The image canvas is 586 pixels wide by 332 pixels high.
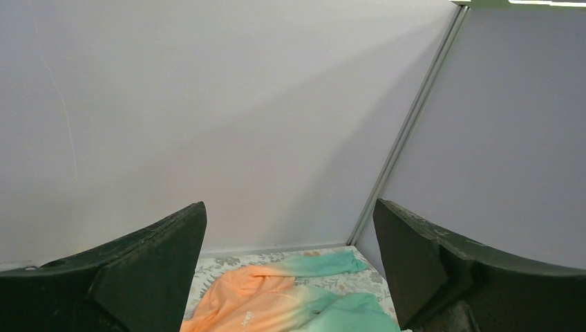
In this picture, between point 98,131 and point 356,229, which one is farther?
point 356,229

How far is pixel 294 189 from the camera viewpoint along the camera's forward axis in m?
0.98

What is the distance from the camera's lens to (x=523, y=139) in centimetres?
78.5

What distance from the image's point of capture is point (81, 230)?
0.72 meters

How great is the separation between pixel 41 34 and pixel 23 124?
179 mm

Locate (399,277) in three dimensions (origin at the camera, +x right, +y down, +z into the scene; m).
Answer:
(0.041, 0.042, 0.116)

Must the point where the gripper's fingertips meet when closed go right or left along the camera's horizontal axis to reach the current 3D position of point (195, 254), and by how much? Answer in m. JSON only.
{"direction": "left", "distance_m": 0.043}

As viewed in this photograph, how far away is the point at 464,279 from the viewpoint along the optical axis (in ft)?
0.23

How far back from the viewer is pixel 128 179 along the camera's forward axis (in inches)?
28.14

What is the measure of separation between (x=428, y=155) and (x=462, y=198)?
183mm

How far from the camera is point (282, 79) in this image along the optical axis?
2.549 ft

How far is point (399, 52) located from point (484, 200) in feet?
1.66

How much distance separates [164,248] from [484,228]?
0.97 m

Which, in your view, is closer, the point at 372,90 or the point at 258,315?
the point at 258,315

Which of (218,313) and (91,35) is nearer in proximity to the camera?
(91,35)

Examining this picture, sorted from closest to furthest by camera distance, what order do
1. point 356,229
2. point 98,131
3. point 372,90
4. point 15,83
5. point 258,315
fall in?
1. point 15,83
2. point 98,131
3. point 258,315
4. point 372,90
5. point 356,229

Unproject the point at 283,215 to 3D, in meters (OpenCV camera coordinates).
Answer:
(-0.037, 0.157, 1.014)

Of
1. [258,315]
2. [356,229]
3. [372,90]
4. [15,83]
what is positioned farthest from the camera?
[356,229]

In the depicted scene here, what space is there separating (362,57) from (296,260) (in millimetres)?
680

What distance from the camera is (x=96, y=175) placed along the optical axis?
0.68 metres

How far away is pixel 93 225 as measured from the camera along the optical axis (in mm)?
729

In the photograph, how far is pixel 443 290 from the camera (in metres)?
0.08

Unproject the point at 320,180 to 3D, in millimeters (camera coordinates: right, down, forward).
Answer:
(90, 40, 1018)

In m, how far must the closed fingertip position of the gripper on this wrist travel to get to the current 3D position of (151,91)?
0.62

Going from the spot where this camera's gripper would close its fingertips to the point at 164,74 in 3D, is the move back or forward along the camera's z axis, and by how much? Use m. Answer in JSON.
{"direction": "forward", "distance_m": 0.493}

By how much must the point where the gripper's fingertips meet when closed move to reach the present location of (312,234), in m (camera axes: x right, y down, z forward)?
(0.068, 0.231, 0.984)

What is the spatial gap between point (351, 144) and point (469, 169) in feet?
1.20
